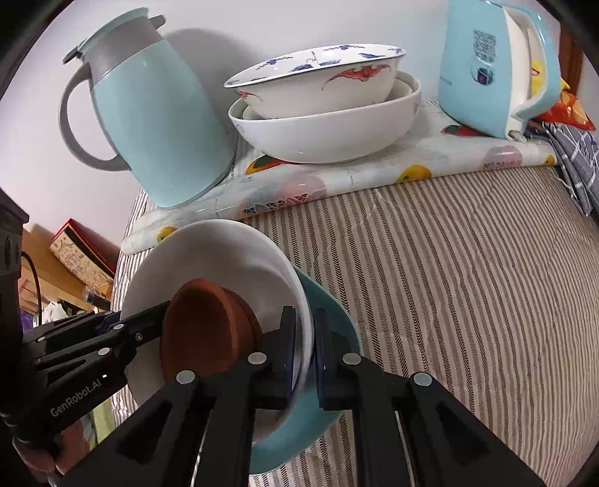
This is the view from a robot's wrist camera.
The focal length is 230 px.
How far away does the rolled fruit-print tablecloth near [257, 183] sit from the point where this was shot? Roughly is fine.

Measured from the camera, the rolled fruit-print tablecloth near [257, 183] is 21 centimeters away.

